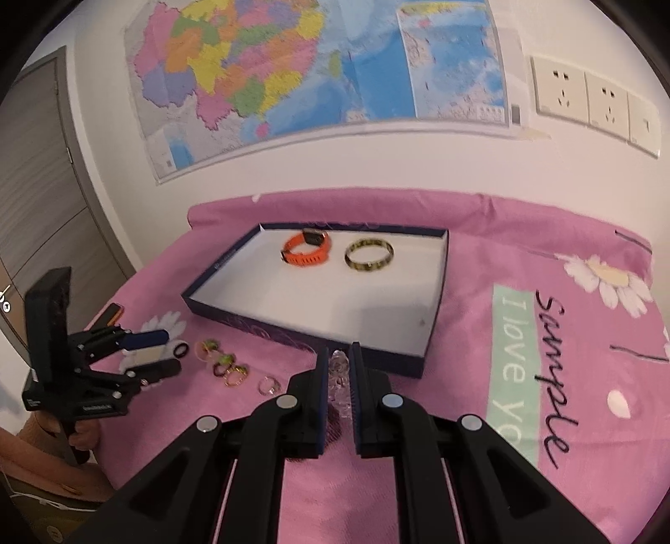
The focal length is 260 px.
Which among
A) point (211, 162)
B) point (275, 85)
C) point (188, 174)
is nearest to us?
point (275, 85)

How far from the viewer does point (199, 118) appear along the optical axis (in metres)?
0.426

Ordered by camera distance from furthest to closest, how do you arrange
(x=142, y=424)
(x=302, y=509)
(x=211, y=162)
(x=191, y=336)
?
(x=211, y=162) > (x=191, y=336) > (x=142, y=424) > (x=302, y=509)

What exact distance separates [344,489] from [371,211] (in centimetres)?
37.9

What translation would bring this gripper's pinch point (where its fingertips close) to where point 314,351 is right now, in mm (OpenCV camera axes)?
(-21, 18, 93)

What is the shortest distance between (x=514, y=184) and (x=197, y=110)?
0.640m

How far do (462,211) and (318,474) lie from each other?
367 mm

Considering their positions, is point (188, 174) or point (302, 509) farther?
point (188, 174)

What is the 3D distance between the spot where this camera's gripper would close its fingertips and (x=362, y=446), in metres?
0.068

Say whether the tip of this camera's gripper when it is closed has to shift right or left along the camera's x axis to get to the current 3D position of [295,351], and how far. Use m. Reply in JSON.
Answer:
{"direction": "left", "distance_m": 0.039}

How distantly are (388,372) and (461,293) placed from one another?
118 millimetres

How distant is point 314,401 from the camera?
7.7cm

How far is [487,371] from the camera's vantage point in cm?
17.5

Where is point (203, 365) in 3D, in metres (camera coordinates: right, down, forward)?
(-0.141, 0.080, 0.239)

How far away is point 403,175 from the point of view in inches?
14.32

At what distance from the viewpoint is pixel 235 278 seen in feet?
1.136

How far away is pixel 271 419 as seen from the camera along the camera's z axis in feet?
0.212

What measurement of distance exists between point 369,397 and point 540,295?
0.248 m

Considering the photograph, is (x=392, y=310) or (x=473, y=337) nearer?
(x=473, y=337)

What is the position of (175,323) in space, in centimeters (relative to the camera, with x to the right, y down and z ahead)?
(-22.3, 4.6, 30.2)

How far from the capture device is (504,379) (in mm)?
165

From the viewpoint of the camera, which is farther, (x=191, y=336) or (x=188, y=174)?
(x=188, y=174)

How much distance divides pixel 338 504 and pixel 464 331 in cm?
17.6

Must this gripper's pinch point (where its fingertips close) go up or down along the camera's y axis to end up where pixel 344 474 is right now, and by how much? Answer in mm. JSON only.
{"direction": "down", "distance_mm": 89}

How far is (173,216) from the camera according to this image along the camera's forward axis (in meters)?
0.727

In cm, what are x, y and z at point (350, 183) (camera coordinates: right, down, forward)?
(2.4, -18.3, 41.1)

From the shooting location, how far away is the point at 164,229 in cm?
81.4
